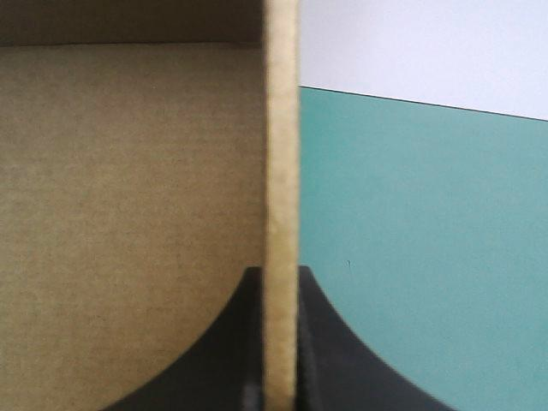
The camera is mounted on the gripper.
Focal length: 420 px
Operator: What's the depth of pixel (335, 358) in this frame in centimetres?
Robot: 7.5 cm.
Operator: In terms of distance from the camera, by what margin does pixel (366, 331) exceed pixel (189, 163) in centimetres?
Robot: 23.8 cm.
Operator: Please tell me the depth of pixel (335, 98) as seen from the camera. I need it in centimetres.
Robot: 52.2 cm.
